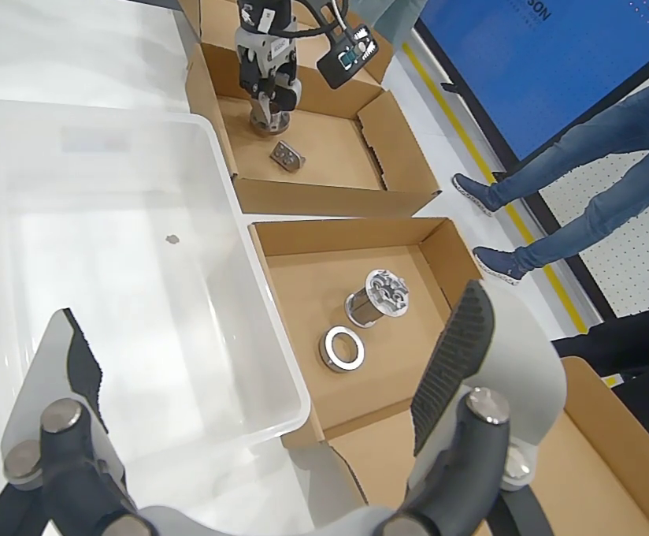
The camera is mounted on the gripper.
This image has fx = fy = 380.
Tell me if the surface at <561, 110> is farther away than the surface at <18, 307>. (Y/N)
Answer:
Y.
If you measured from the camera, would the surface at <161, 515> or the surface at <543, 180> be closer?
Answer:
The surface at <161, 515>.
Find the depth of the surface at <25, 482>. Report lengths in centimetres.
Answer:
6.6 cm.
In this picture, how far from the camera is the surface at <633, 132>? Report lengths in centimetres.
Answer:
140.9 cm.
